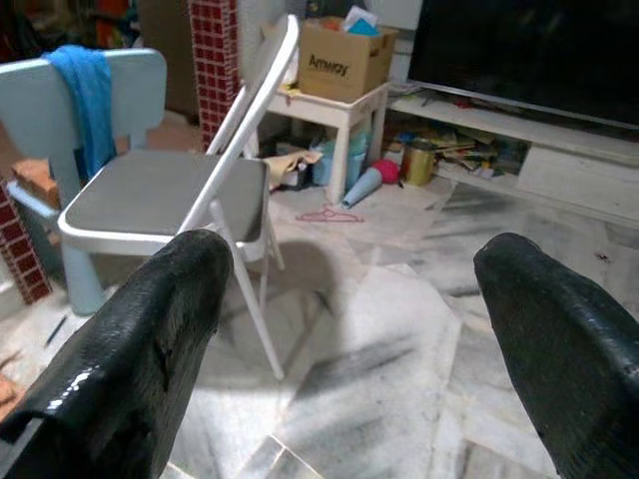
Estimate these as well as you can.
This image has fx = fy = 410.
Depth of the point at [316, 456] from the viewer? 80.3 centimetres from the camera.
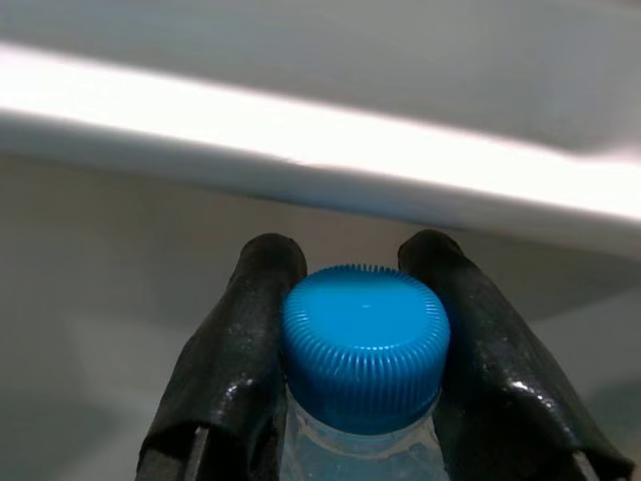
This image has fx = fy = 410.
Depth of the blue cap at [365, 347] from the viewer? 5.9 centimetres from the camera.
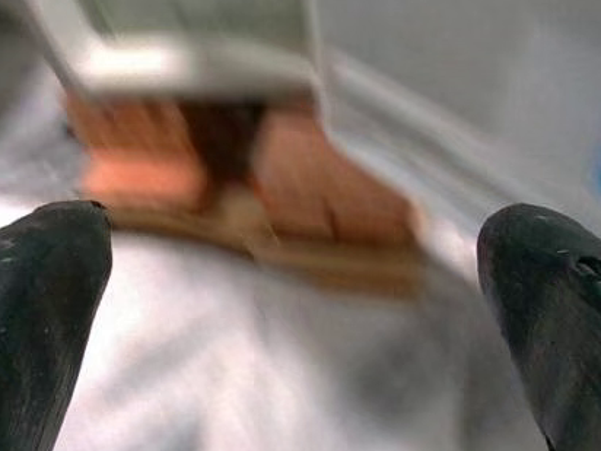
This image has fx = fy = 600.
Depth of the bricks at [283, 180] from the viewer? 75.2 centimetres from the camera.
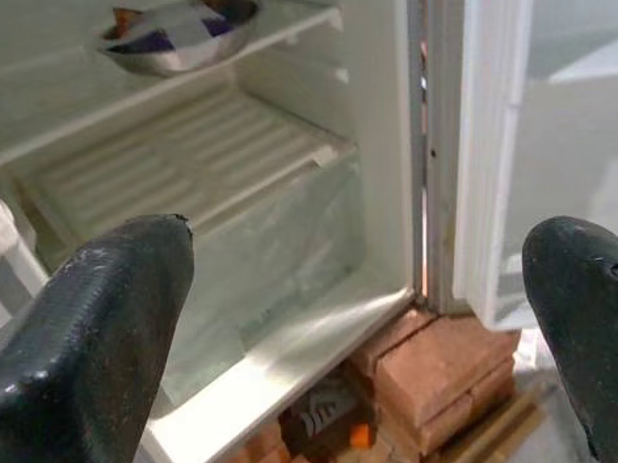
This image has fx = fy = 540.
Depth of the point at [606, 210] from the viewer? 62.8 centimetres from the camera.
